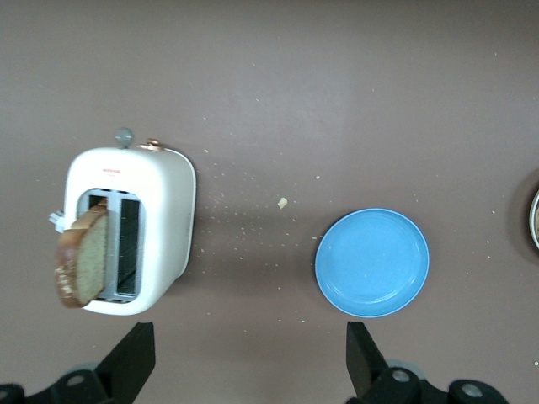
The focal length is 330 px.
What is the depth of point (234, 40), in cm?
52.7
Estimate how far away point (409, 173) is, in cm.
56.1
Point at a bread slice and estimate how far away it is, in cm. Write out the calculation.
Position in the image: (81, 252)
Endpoints: (78, 308), (83, 214)
Apparent size = √((83 − 78)² + (308 − 214)²) = 94 px
True size ≈ 10.7 cm
Distance = focal length × true size / apparent size = 330 × 10.7 / 94 = 37.6 cm
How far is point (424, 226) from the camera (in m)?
0.576
